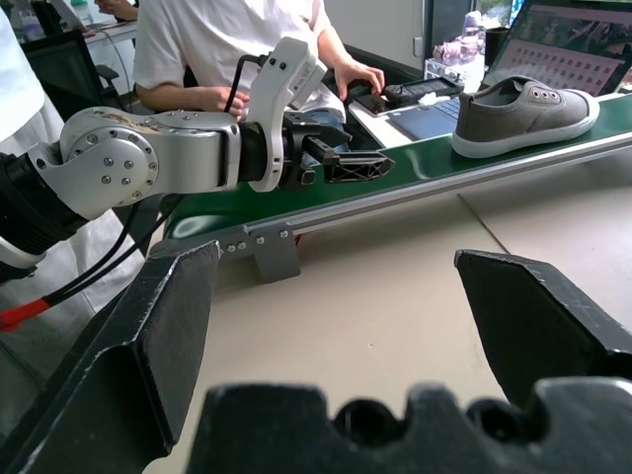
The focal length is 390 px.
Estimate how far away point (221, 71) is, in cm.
93.8
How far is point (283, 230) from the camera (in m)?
0.338
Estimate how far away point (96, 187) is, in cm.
23.6
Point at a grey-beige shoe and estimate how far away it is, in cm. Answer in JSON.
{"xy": [516, 114], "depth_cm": 35.7}
